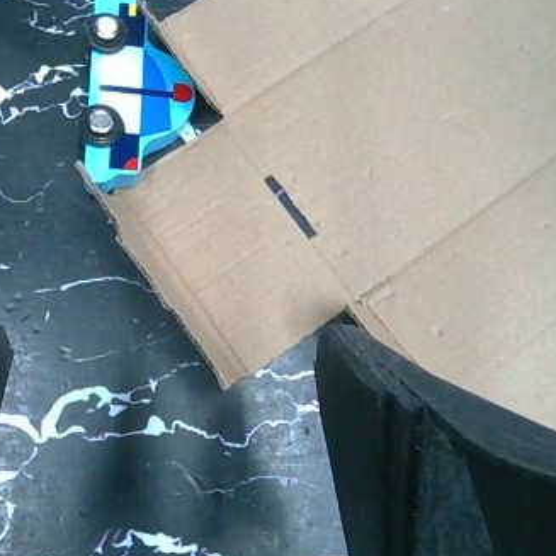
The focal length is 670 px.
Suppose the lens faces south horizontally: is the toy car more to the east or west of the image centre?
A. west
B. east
B
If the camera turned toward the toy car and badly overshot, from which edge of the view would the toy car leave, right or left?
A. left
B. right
B
